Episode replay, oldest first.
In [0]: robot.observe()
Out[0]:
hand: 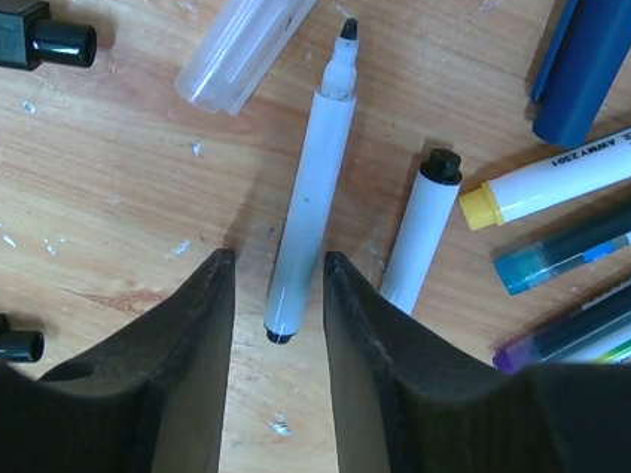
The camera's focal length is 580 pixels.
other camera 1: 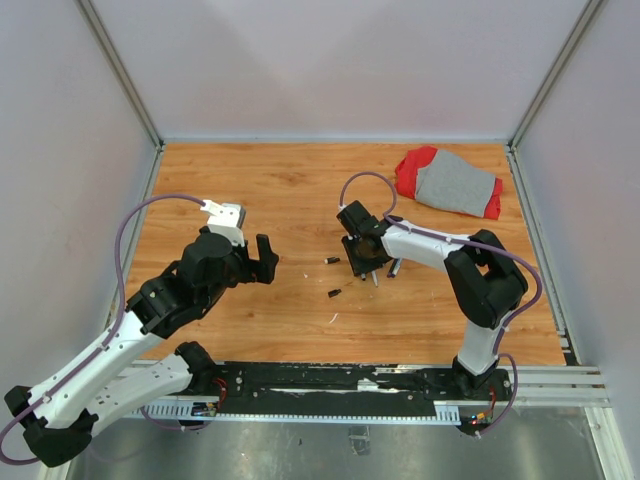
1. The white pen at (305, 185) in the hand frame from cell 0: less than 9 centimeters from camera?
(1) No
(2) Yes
1
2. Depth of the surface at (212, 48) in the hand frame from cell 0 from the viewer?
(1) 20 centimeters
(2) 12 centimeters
2
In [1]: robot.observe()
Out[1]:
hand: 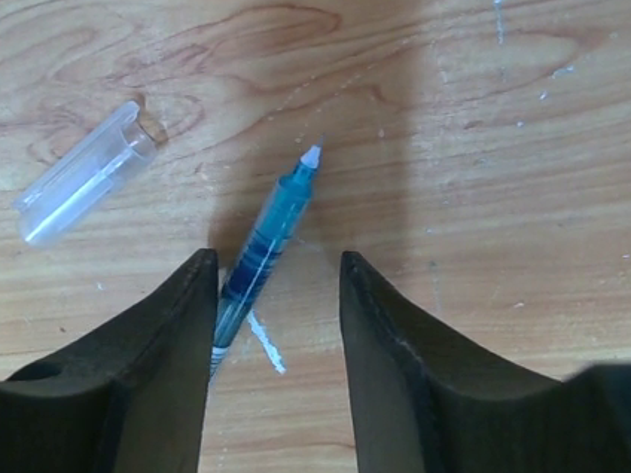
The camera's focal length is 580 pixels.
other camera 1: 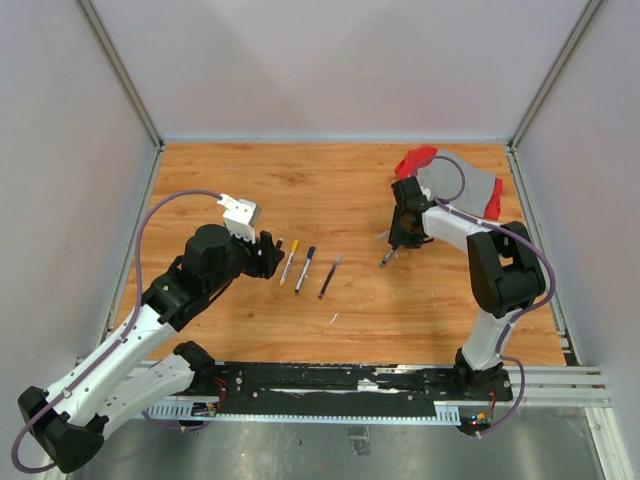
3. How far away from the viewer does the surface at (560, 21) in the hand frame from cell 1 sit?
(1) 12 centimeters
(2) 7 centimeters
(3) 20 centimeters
1
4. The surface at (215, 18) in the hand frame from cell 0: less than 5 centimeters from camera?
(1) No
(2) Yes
1
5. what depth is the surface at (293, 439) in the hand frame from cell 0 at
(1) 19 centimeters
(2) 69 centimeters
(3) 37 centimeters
1
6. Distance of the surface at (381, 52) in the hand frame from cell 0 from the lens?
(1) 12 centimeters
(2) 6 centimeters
1
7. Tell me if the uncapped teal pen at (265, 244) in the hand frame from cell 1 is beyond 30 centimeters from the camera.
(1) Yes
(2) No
2
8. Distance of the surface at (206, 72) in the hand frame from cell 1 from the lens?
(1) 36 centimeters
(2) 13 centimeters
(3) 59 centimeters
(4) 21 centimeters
2
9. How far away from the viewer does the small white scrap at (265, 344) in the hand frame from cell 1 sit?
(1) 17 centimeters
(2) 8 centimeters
1
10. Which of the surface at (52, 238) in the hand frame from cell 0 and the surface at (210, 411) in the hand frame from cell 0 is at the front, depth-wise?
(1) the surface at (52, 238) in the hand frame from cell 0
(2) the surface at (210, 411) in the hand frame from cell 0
2
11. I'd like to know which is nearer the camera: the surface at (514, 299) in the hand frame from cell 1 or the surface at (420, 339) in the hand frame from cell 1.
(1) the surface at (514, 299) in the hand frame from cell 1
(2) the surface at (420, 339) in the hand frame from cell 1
2
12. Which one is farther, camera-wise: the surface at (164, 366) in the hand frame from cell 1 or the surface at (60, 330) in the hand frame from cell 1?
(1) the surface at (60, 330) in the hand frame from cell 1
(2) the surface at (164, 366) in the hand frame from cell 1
1
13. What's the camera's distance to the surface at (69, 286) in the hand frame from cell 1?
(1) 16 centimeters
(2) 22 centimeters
1
